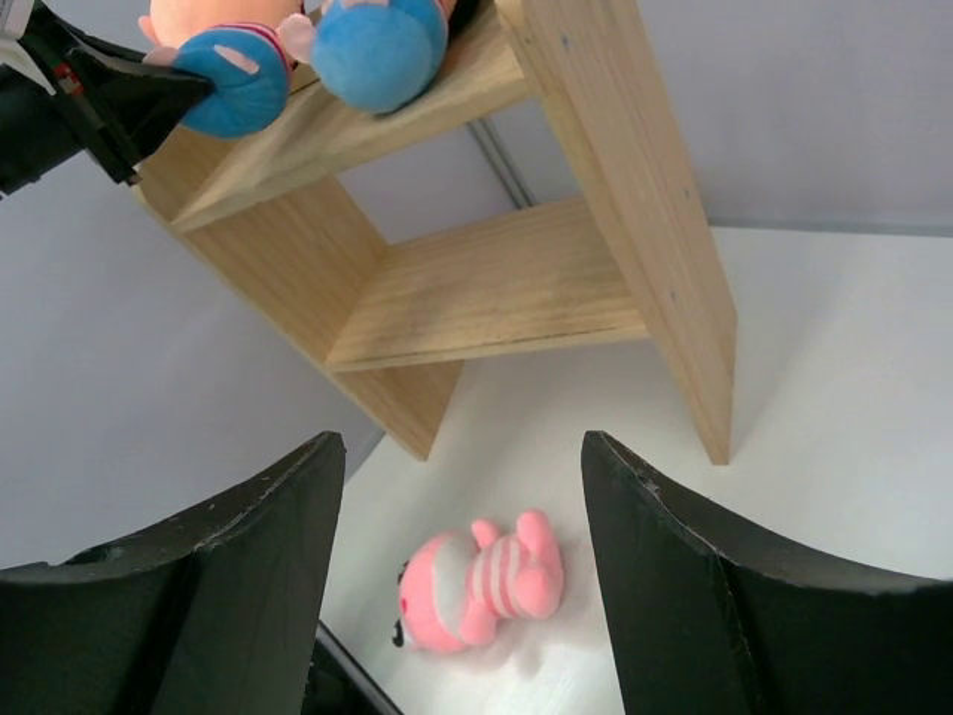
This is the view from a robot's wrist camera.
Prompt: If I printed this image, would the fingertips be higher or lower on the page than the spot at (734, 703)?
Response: higher

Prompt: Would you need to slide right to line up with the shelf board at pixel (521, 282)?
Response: yes

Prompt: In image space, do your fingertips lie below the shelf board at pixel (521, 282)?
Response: yes

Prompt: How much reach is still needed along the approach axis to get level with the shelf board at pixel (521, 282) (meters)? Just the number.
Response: 0.342

